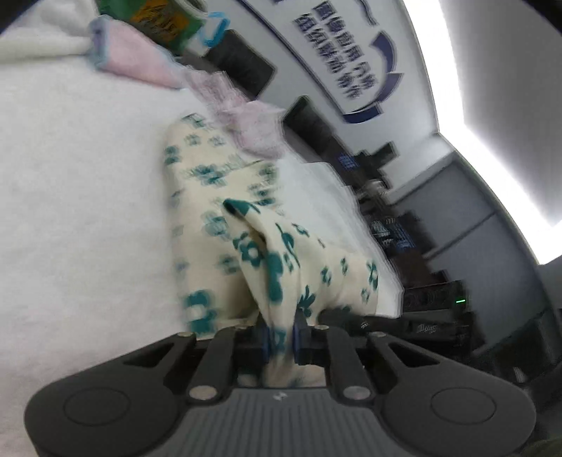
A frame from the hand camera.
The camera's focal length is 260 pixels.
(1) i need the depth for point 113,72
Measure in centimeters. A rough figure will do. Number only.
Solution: 21
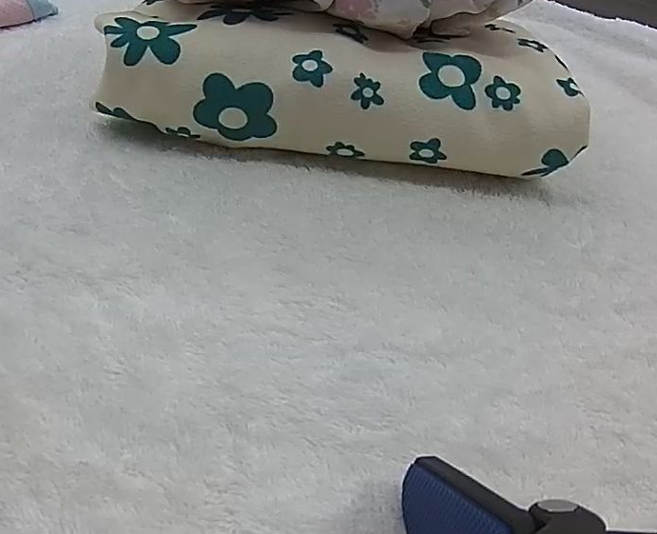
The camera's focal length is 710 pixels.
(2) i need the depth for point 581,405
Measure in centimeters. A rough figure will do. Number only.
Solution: 19
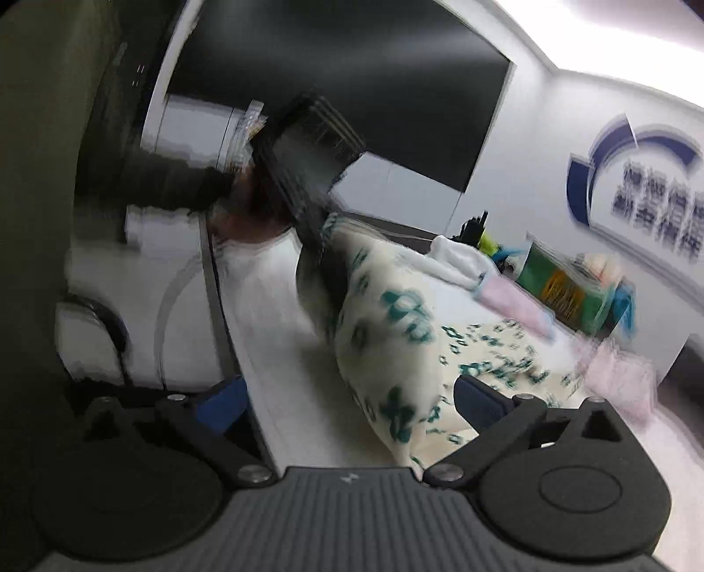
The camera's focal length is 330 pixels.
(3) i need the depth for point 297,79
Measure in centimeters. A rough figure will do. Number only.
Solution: 166
